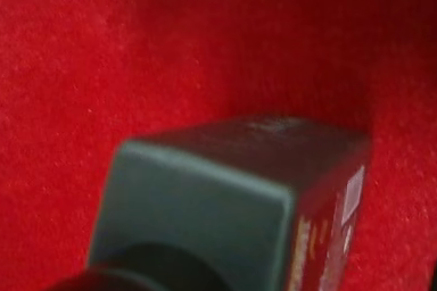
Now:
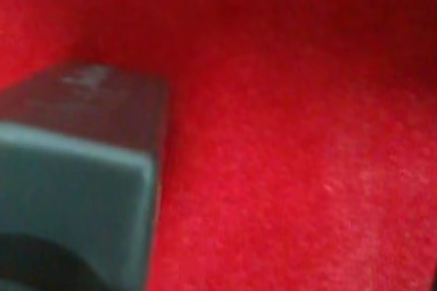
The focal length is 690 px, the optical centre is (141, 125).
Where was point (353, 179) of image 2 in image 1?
out of view
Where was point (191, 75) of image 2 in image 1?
[396, 133]
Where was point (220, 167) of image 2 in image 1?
[425, 228]
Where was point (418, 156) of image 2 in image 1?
out of view
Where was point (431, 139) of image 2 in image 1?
out of view
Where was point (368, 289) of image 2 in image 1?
out of view
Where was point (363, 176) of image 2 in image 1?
out of view
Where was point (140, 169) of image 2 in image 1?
moved
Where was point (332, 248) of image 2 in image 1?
out of view
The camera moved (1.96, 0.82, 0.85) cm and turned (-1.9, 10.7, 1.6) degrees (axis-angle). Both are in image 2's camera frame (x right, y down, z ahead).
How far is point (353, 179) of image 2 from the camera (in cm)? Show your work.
Match in image 1: out of view, so can't triangulate
Estimated depth ≈ 19.1 cm
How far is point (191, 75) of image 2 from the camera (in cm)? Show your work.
Match in image 1: (396, 133)
Lens distortion: small
Corrected for the turn = (396, 133) rotated by (1.9, -10.7, -1.6) degrees = (257, 105)
Disparity in x = 257 - 191 = 66 px
Pixels from centre = 257 - 141 = 116 px
Depth = (focal length × move right - pixels from centre × move ahead) / disparity = (690 × 1.96 - 116 × 0.85) / 66 = (1352.4 - 98.6) / 66 = 1253.8 / 66 = 19.0 cm
